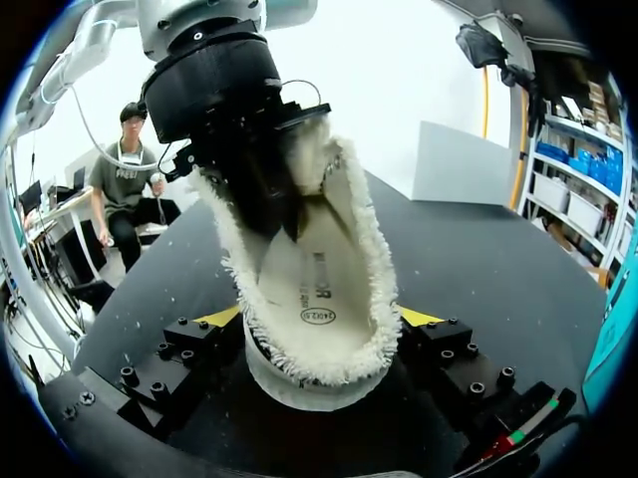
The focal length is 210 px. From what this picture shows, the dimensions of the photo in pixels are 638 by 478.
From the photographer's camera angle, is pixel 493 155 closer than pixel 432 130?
No

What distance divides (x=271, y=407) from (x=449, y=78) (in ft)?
6.684

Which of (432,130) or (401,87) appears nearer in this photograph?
(432,130)

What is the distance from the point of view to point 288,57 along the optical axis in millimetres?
1062

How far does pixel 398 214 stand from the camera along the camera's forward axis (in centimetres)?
28.3

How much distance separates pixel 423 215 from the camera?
284mm

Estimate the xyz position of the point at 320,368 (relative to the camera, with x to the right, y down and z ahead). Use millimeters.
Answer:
(0, 48, 65)

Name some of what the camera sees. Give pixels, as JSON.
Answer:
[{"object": "shoe", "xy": [363, 249]}]

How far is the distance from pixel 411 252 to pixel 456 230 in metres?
0.105

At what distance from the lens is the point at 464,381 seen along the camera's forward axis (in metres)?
0.043

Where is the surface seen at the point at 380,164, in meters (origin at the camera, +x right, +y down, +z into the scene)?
(0.138, -0.166, 0.456)

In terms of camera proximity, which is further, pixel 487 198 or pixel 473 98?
pixel 473 98

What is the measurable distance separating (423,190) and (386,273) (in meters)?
0.306

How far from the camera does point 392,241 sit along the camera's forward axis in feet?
0.715

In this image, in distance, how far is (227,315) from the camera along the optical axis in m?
0.093

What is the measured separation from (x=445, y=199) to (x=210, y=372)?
0.421m

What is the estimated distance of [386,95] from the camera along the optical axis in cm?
123.5

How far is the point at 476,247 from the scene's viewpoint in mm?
205
